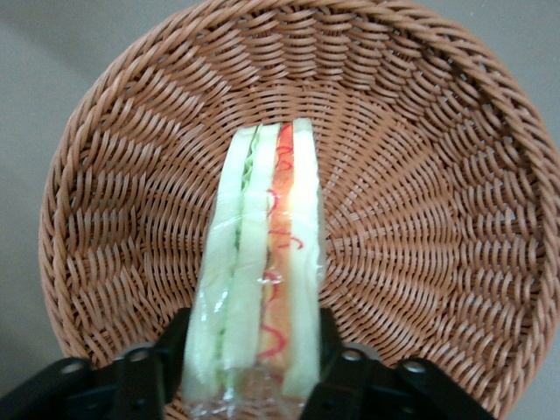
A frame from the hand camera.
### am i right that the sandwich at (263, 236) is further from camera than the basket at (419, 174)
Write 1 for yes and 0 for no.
0

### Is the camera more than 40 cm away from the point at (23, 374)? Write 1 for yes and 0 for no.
0

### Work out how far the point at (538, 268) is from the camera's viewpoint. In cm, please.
18.9

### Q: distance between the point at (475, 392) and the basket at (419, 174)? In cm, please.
13.5

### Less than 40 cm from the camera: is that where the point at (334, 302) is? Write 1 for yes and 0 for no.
1

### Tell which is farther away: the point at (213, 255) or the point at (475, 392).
point at (475, 392)

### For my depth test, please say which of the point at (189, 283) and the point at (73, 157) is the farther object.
point at (189, 283)

